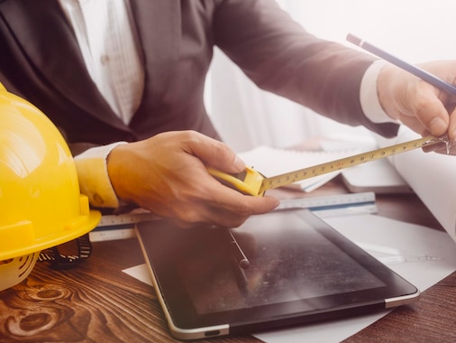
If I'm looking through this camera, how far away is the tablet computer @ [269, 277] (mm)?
The tablet computer @ [269, 277] sits about 540 millimetres away.
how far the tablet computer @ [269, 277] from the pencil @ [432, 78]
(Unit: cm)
About 22.9 centimetres, straight-line.
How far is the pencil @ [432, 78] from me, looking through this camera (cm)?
Depth: 62.3 centimetres.
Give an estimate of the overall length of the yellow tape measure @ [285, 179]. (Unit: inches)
Roughly 7.4 inches at its longest.
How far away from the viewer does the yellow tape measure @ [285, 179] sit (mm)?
591 millimetres from the camera.
